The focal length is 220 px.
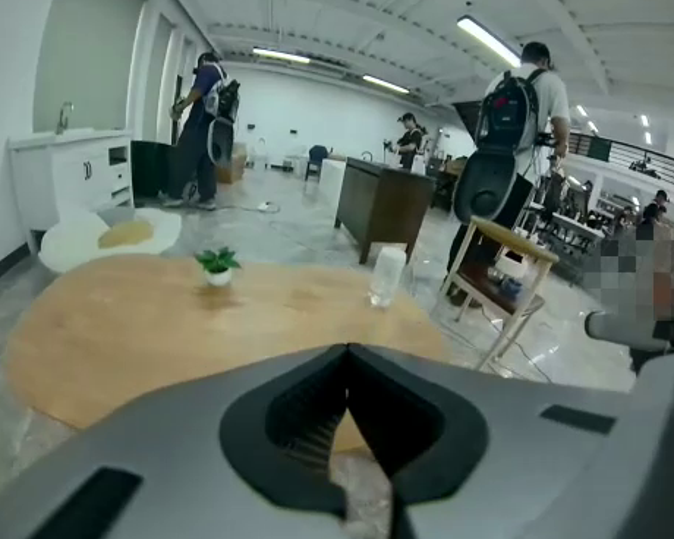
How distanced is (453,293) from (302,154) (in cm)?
468.3

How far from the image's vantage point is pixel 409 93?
4076 millimetres

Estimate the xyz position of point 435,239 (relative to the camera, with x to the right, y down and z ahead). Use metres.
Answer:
(1.252, -0.360, 2.619)

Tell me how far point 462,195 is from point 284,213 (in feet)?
6.274

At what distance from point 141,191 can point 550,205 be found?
5837 mm

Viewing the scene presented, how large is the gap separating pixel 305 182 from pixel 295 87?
2.344 m

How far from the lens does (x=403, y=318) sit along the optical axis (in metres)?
0.541

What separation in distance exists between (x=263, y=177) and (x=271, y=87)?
2296mm

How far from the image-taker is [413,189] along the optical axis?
1474mm

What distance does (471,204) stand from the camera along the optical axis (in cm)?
106.2

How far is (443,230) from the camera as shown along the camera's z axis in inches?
120.77

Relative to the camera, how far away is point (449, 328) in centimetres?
120.8

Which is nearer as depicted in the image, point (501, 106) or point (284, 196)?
point (501, 106)

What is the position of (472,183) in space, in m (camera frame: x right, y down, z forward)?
(0.771, -0.469, 1.060)

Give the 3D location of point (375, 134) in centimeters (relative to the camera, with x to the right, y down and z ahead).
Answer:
(92.9, -324.4, 462.4)

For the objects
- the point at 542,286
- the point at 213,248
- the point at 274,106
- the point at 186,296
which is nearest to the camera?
the point at 186,296

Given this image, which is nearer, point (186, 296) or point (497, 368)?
point (186, 296)

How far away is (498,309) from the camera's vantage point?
0.746 m

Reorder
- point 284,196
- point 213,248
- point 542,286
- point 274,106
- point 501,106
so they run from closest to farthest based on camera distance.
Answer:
point 501,106, point 213,248, point 542,286, point 284,196, point 274,106

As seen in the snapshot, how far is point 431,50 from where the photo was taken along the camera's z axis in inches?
96.43

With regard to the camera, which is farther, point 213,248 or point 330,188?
point 330,188

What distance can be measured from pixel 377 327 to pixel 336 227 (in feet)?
6.264

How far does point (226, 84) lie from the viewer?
153.5cm
